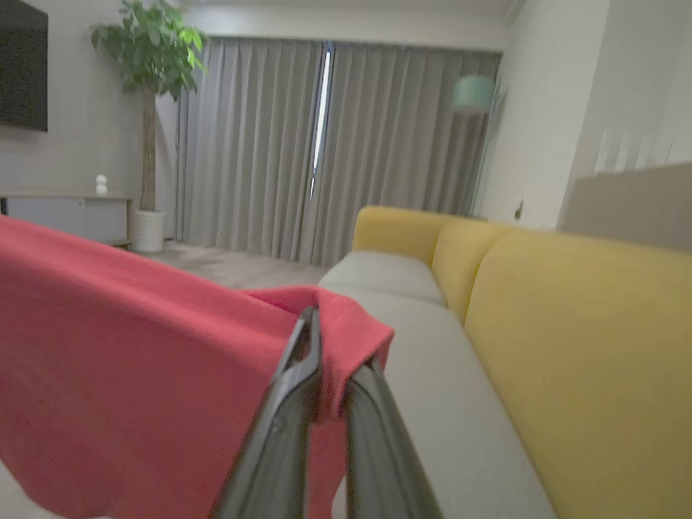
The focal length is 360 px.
**Pixel (x=110, y=75) vs pixel (x=442, y=63): is the first one farther from the camera? (yes/no)**
no

**Given 2 m, is pixel (x=354, y=186) nearer the camera than that? (yes/no)**
no

**What distance is pixel (x=563, y=196) from the camera at?**
approximately 1.47 m

